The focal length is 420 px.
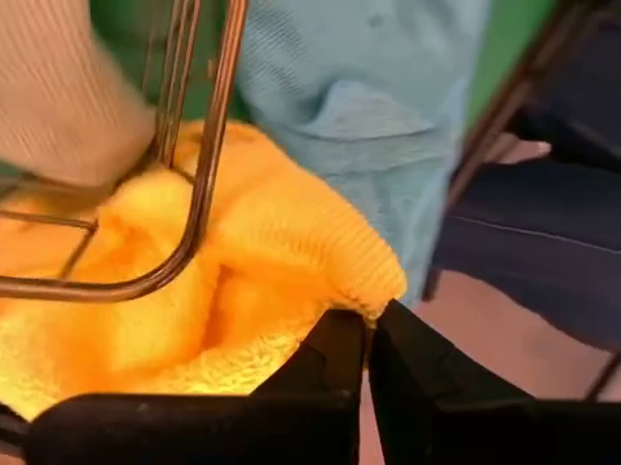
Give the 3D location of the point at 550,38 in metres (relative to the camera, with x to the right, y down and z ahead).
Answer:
(0.156, -0.126, 0.270)

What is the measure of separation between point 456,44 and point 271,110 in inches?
4.78

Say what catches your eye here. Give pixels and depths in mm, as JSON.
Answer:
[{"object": "yellow towel", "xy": [153, 310], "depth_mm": 129}]

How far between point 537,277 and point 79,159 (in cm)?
50.9

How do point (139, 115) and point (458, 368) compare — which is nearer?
point (458, 368)

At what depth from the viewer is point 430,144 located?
0.238 m

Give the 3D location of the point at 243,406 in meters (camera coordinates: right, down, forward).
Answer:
(-0.006, 0.014, 0.035)

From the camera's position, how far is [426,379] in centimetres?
6.1

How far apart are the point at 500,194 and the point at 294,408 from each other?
530mm

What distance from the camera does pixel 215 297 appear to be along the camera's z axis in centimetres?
12.7

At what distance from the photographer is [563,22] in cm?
26.7

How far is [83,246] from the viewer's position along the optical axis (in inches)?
5.79

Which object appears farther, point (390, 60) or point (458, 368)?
point (390, 60)

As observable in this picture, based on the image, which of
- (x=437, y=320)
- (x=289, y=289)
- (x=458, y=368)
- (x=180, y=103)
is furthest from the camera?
(x=437, y=320)

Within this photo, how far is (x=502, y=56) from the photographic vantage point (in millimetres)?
264

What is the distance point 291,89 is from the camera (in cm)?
19.9

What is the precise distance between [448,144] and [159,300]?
188 mm

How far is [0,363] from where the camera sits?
0.123 meters
